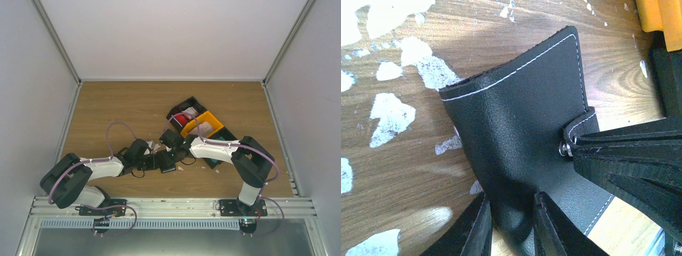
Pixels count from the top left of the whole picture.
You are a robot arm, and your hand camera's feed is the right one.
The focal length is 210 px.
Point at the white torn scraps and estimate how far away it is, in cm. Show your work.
Position in the image: (391, 114)
Endpoints: (392, 138), (393, 93)
Apparent span = √((393 - 392)² + (138 - 93)²) = 45 px
True span ≈ 1.5 cm
Depth = focal length · true span / apparent span = 210 · 1.5 / 45 = 7.0 cm
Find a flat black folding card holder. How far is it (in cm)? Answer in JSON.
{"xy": [516, 117], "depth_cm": 8.0}
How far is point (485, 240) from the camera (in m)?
0.085
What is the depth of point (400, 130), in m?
0.073
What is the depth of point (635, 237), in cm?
22.4
